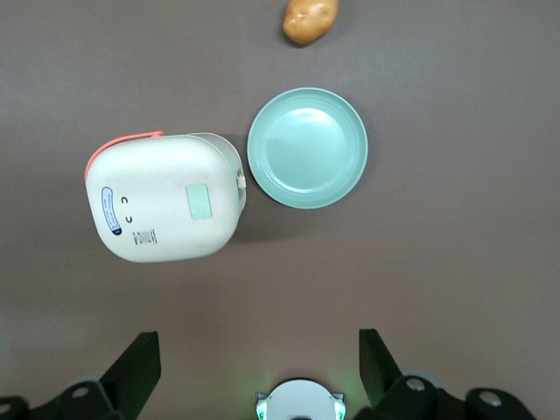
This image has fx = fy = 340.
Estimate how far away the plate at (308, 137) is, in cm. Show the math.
Physical span ≈ 19.9 cm
Edges: (307, 87), (307, 208)
Span in the image = 208 - 87 = 121 px
Distance from the camera = focal length * physical span / span in the image = 340 * 19.9 / 121 = 55.9 cm
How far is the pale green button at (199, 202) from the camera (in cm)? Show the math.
Physical span ≈ 4.3 cm
Edges: (196, 185), (202, 218)
Span in the image = sqrt((202 - 196)^2 + (218 - 185)^2) = 34 px
Distance from the camera = focal length * physical span / span in the image = 340 * 4.3 / 34 = 43.0 cm
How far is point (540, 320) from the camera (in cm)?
65.3
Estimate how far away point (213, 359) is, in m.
0.697
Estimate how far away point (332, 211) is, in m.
0.608
